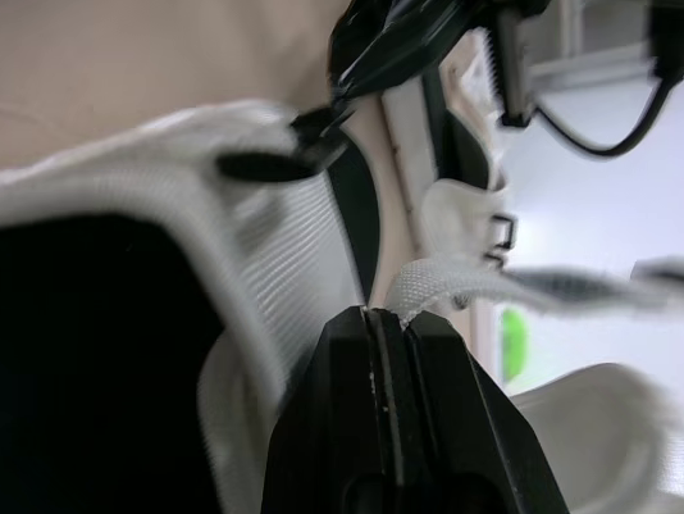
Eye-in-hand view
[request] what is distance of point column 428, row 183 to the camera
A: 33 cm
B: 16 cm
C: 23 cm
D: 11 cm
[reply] A: 33 cm
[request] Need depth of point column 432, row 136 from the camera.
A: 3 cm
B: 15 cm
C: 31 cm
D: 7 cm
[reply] C: 31 cm
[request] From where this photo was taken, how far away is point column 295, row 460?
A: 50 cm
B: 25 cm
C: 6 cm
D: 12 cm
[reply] C: 6 cm
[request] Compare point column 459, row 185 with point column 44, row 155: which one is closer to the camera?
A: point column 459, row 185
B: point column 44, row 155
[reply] B: point column 44, row 155
